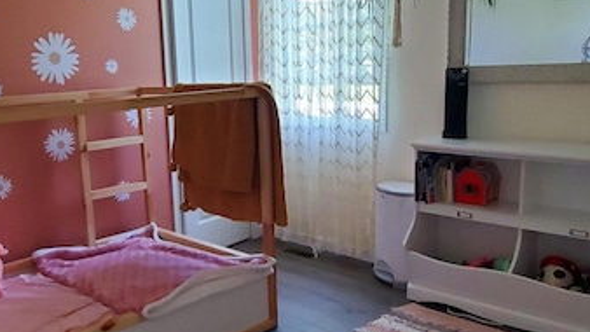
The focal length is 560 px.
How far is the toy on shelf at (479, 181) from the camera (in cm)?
287.3
